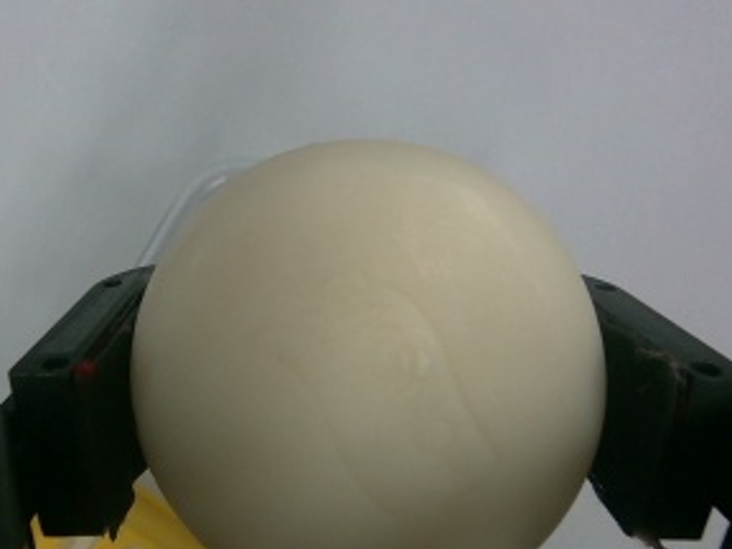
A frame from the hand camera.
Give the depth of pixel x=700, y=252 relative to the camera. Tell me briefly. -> The photo places pixel x=700, y=252 at a depth of 0.186m.
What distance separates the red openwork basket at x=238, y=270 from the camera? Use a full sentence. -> This image doesn't seem to have a red openwork basket in it.
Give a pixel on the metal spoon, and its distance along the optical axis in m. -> I'd need a view that shows the metal spoon, and this one doesn't.
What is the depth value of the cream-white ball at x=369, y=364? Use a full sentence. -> The cream-white ball at x=369, y=364 lies at roughly 0.068m from the camera.
